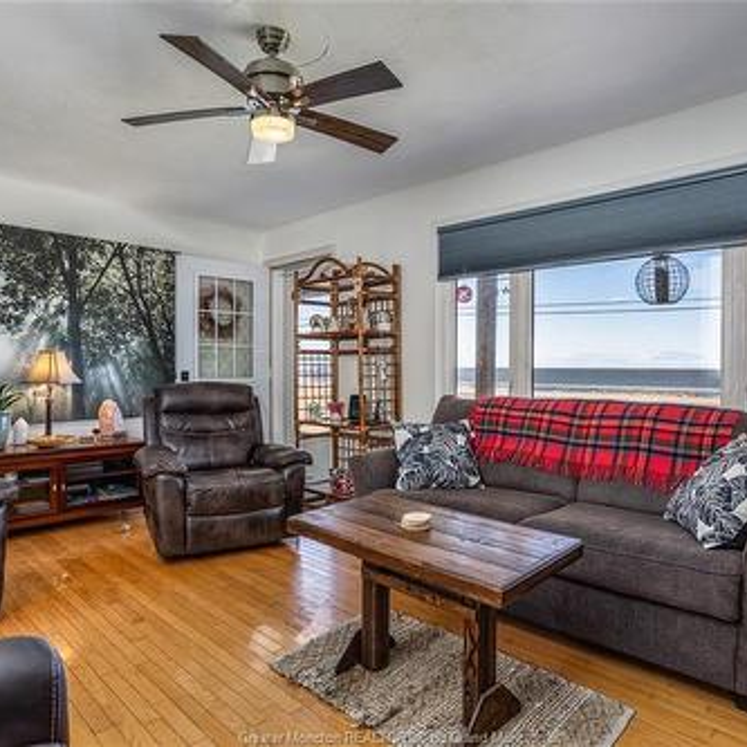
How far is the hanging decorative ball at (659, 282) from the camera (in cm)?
308.8
